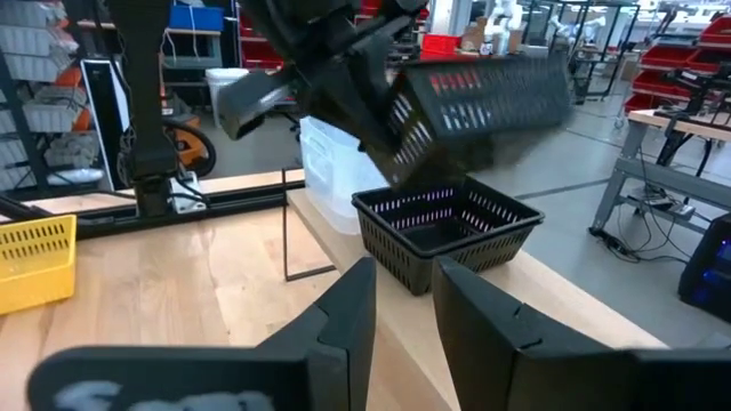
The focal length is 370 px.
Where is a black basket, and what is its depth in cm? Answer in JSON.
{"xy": [458, 220], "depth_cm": 42.0}
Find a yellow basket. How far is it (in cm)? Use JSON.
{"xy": [37, 241], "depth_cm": 53.8}
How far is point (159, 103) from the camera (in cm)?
55.8
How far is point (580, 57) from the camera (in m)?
5.175
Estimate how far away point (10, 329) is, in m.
0.432
